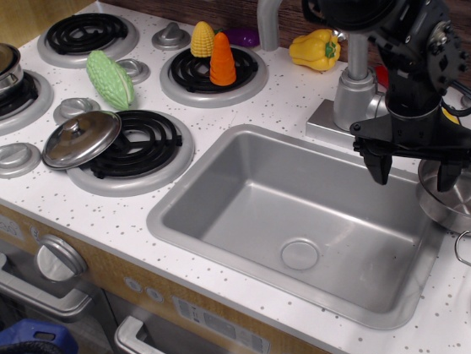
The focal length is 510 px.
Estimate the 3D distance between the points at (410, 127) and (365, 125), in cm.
4.8
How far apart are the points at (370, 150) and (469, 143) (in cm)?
7.8
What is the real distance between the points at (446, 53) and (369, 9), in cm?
9.8
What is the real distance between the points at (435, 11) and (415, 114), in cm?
8.5
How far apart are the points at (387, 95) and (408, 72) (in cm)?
3.8
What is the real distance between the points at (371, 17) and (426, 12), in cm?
5.2
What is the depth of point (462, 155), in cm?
40.7
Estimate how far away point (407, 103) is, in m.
0.364
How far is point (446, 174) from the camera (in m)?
0.420
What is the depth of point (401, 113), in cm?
36.7
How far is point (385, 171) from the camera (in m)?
0.462
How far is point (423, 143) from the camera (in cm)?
39.9
